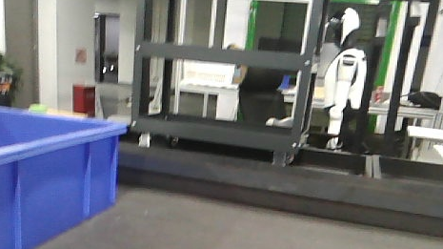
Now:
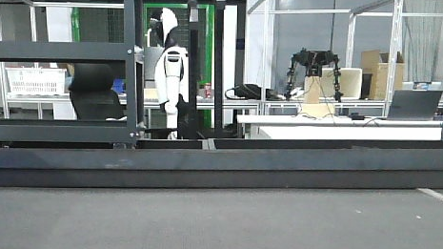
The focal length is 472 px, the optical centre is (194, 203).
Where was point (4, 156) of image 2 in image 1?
[181, 165]
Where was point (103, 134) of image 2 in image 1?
[266, 142]
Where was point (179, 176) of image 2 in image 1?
[341, 209]
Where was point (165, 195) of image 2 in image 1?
[324, 225]
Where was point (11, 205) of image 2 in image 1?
[182, 213]
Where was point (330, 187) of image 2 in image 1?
out of view
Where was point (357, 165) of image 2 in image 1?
out of view
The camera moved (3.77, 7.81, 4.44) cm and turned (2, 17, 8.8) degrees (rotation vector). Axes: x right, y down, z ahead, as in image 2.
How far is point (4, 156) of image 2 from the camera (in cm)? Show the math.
Same point in image 1: (181, 165)
Lens distortion: small
Without the rotation = (181, 165) rotated by (-2, -17, -8.8) degrees = (31, 194)
Disparity in y = 194 − 156 = 38 px
Pixels from centre = 194 − 203 = -9 px
Depth = (focal length × move down − pixels from centre × move ahead) / disparity = (472 × 7.81 − (-9) × 4.44) / 38 = (3686.32 − (-39.96)) / 38 = 3726.28 / 38 = 98.1 cm
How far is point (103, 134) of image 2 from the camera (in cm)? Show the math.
Same point in image 1: (266, 142)
Lens distortion: small
Without the rotation = (266, 142) rotated by (-2, -17, -8.8) degrees = (117, 159)
Disparity in y = 159 − 134 = 25 px
Pixels from centre = 159 − 203 = -44 px
Depth = (focal length × move down − pixels from centre × move ahead) / disparity = (472 × 7.81 − (-44) × 4.44) / 25 = (3686.32 − (-195.36)) / 25 = 3881.68 / 25 = 155.3 cm
